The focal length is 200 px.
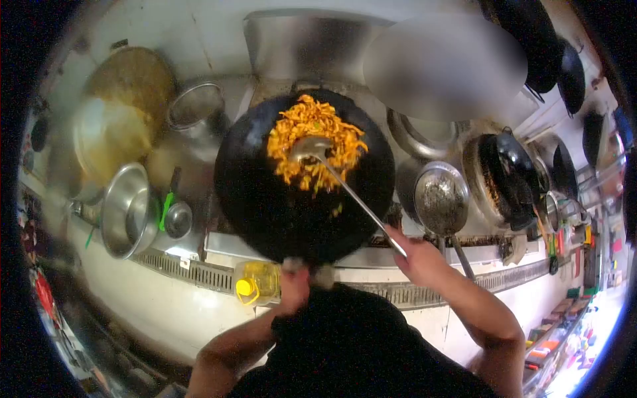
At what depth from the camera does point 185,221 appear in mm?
611

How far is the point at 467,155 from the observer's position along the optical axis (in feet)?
2.685

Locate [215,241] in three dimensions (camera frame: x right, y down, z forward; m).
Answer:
(-0.405, 0.158, 0.635)

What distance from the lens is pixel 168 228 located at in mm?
579

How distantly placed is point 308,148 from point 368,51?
3.640ft

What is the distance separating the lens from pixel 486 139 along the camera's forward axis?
0.844 metres

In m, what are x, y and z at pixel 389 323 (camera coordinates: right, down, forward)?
(0.142, 0.299, 0.404)

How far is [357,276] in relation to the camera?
1.351 m

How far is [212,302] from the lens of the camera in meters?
1.105

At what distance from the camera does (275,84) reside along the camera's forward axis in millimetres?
896

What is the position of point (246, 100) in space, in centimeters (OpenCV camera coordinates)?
(-40.0, -46.7, 84.6)

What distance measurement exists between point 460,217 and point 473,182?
0.260 m

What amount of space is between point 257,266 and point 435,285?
1193 millimetres

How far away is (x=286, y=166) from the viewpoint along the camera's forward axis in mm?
626

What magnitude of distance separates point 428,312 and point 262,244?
1.373 meters

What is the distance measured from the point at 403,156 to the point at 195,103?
0.901m

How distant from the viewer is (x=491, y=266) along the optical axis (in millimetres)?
1459
